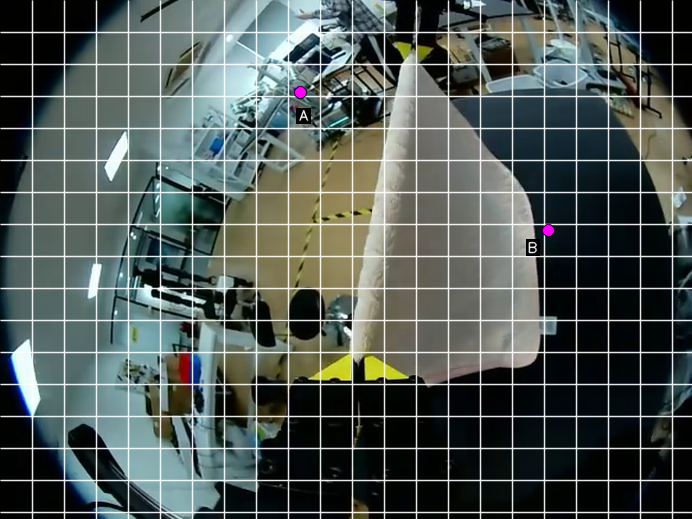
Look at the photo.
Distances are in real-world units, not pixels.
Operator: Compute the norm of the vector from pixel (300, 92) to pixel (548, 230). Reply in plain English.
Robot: 256 centimetres
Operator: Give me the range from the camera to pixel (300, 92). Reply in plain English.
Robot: Approximately 186 centimetres.
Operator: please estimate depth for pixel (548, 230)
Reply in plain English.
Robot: Around 30 centimetres.
